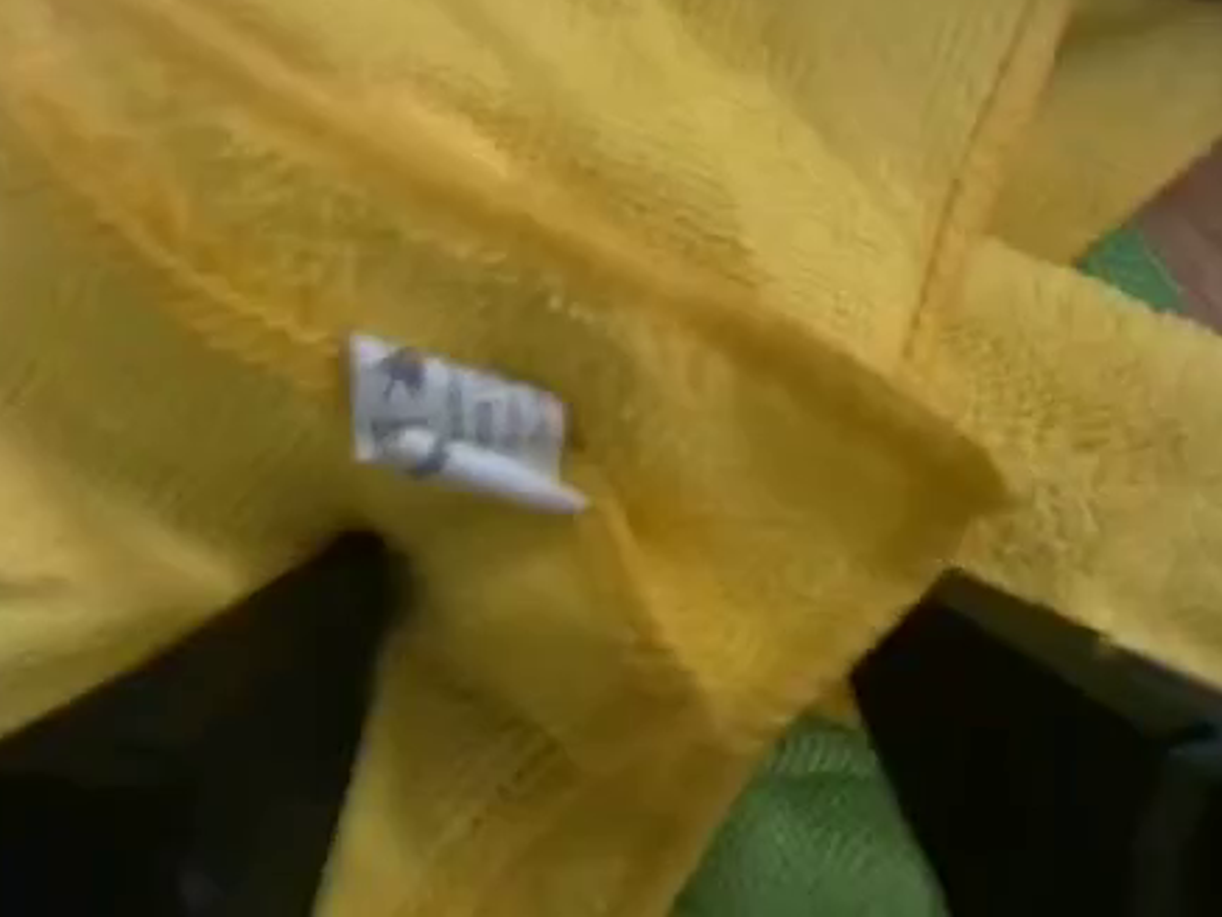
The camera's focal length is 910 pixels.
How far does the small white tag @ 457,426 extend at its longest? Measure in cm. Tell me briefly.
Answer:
The maximum extent of the small white tag @ 457,426 is roughly 2.2 cm.
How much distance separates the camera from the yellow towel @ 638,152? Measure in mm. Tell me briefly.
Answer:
The distance from the camera to the yellow towel @ 638,152 is 100 mm.
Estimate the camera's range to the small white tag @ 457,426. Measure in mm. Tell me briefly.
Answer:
The small white tag @ 457,426 has a depth from the camera of 92 mm.
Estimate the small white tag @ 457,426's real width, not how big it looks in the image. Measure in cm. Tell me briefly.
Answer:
The small white tag @ 457,426 is roughly 1.2 cm across.
